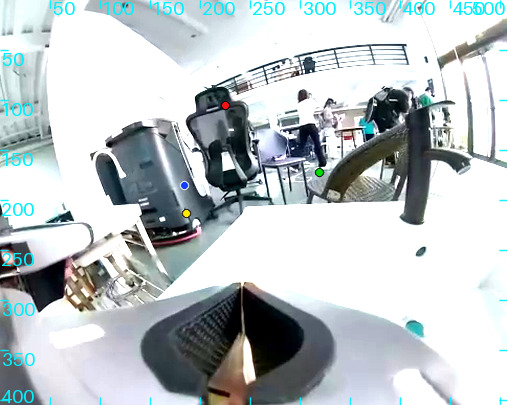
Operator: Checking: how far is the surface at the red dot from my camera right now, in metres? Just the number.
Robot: 1.09
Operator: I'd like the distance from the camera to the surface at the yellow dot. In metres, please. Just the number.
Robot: 1.22
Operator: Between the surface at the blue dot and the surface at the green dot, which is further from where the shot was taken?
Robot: surface at the green dot
